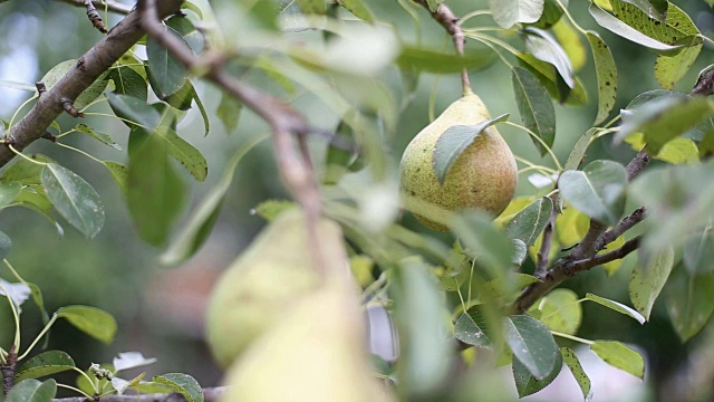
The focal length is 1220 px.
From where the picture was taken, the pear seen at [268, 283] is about 17.3 in away.
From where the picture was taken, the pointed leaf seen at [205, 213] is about 18.3 in away.
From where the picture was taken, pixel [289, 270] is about 17.4 in away.
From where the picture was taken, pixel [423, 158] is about 29.4 in away.
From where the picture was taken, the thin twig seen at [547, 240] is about 31.6 in away.
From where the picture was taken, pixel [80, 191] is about 26.6 in away.
